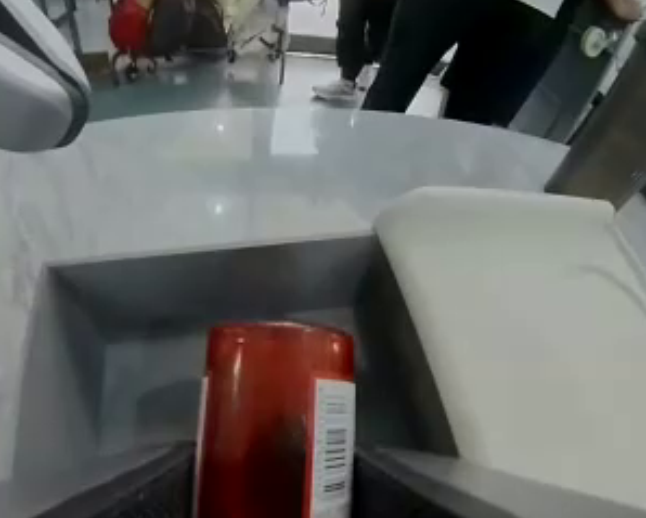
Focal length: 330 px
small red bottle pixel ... 272,447
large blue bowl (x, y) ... Not found
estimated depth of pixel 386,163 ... 27.7 cm
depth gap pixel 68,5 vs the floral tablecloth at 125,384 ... Floral tablecloth not found
